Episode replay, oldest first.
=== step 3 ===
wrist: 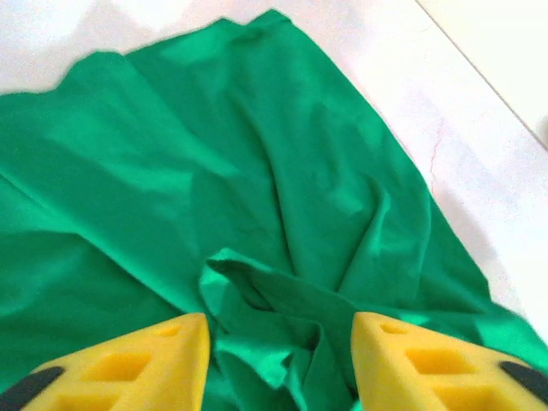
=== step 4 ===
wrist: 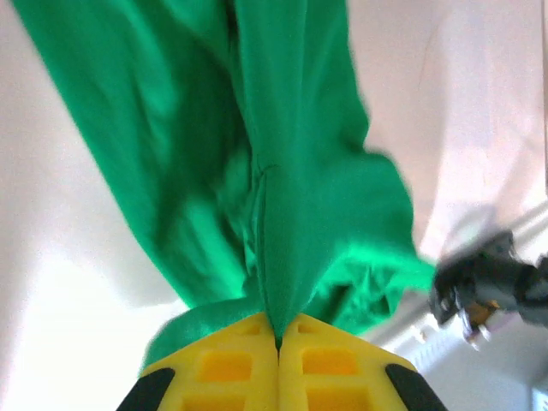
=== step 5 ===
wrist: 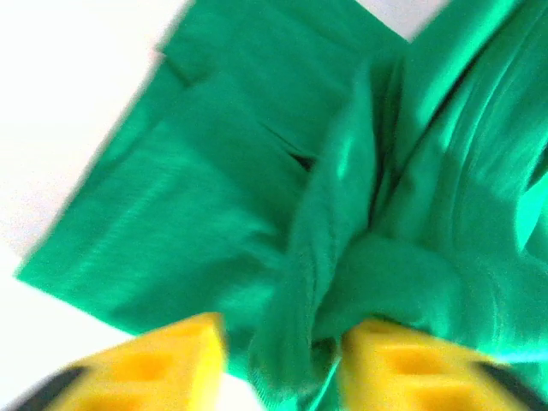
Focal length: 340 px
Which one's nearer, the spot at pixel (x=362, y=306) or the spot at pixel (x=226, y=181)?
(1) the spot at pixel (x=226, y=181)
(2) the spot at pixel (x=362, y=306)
(2)
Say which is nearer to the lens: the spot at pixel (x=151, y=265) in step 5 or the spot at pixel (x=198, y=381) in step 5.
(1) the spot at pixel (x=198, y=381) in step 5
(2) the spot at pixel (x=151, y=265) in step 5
(1)
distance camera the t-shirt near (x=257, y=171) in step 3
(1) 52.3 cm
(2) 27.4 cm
(2)
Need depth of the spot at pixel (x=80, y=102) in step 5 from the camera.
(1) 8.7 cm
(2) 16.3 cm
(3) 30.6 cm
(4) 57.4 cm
(2)
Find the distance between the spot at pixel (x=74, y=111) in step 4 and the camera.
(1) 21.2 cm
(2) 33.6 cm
(1)
